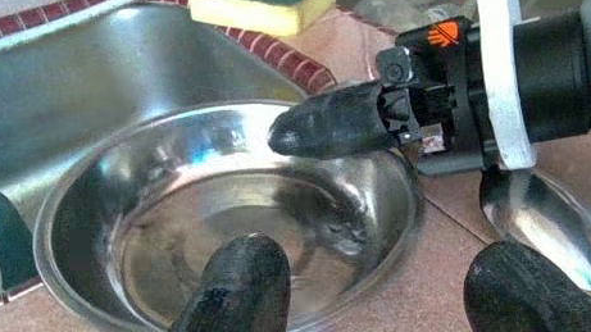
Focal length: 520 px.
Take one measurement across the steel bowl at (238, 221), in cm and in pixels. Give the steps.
Real span ≈ 15.9 cm
Endpoints: (36, 228), (421, 215)
Span in pixels = √((421 − 36)² + (228 − 215)²) = 385 px
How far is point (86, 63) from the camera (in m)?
0.477
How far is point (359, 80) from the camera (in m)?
0.330
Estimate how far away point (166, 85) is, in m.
0.514
